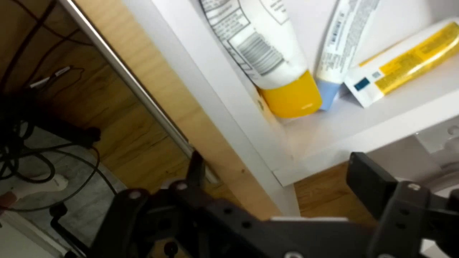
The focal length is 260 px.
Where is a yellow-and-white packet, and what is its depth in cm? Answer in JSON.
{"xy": [405, 64], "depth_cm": 17.2}
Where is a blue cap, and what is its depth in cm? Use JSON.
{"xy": [328, 92], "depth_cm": 18.3}
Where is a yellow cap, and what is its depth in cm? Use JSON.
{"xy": [292, 96], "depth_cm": 16.8}
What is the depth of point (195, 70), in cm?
13.0
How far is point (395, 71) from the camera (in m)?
0.17
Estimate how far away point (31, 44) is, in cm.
92.8
